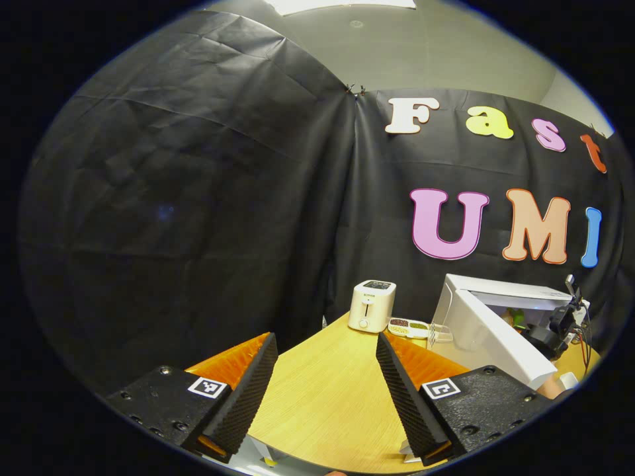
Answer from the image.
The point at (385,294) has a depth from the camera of 55.5 cm.
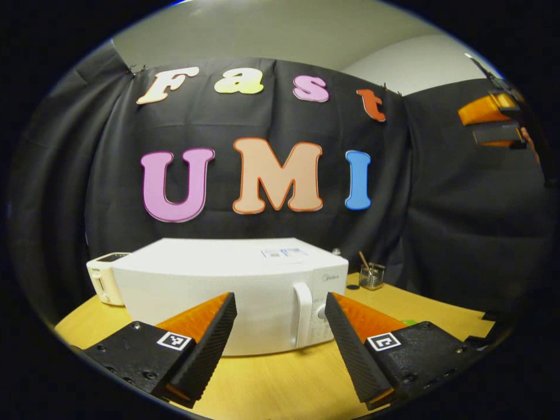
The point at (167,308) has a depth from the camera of 21.5 cm.
